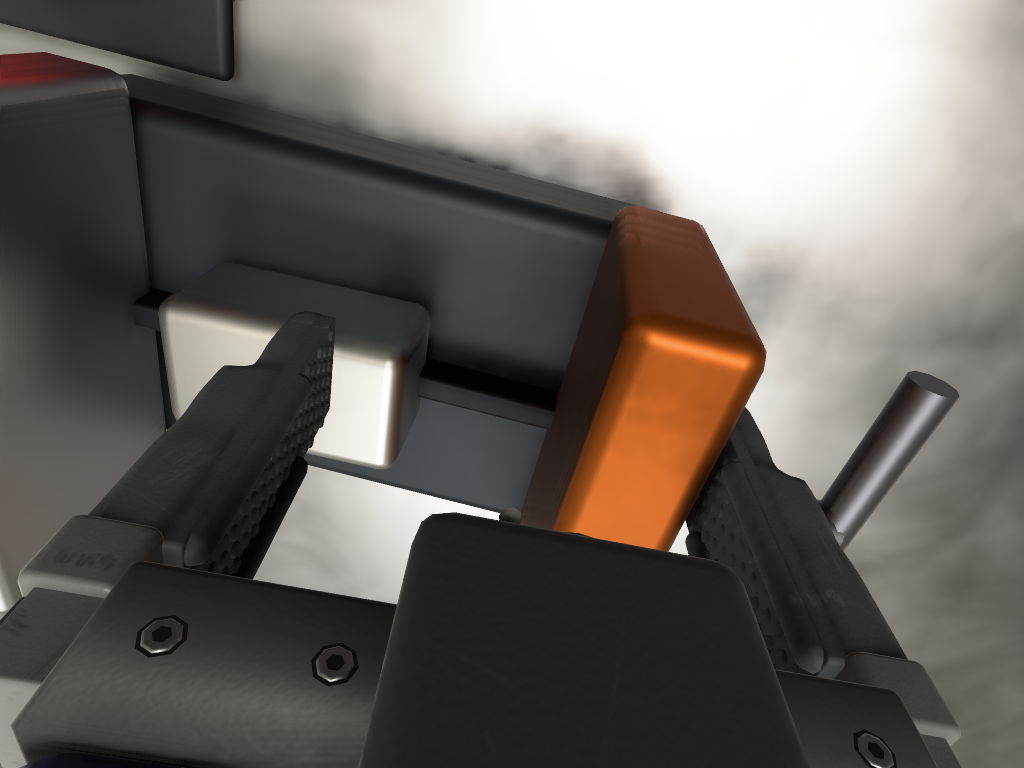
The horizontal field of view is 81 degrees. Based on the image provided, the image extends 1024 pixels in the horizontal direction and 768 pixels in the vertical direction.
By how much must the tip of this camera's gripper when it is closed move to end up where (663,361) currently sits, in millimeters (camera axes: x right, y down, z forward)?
(29, -9, -39)

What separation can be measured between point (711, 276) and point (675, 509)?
0.056 meters

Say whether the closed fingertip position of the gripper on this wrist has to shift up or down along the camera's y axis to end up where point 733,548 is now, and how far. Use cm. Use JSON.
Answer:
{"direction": "down", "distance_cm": 3.0}

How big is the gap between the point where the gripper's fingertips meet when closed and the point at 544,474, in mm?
52

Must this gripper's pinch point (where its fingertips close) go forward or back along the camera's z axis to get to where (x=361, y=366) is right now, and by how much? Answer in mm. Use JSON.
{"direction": "forward", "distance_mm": 28}

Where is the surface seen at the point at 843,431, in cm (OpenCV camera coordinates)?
(15.2, 2.2, 27.8)

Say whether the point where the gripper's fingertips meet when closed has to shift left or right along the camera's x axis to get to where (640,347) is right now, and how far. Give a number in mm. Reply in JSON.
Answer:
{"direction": "right", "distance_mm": 24}

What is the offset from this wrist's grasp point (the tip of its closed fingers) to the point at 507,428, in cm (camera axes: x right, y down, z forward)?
(-0.3, 1.3, 8.6)

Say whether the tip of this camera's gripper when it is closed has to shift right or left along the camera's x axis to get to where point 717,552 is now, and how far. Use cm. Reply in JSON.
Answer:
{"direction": "right", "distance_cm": 4.4}

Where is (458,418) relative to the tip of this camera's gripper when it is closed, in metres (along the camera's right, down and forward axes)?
(-0.023, 0.009, 0.086)

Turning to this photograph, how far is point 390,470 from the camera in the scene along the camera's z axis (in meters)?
0.263

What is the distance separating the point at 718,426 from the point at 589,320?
0.068 meters

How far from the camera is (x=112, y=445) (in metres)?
0.226

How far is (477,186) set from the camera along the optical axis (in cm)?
20.3

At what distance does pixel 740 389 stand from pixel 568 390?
0.078 metres

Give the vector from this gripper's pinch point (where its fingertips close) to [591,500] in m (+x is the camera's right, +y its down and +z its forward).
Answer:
(0.018, 0.023, -0.018)

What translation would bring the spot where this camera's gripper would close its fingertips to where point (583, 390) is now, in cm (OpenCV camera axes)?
(1.8, -0.3, 0.0)

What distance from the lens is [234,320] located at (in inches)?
7.31

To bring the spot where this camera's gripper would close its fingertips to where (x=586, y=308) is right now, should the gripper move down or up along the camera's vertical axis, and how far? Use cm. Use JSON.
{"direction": "up", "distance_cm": 3.0}

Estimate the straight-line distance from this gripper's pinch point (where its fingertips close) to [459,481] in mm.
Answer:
112
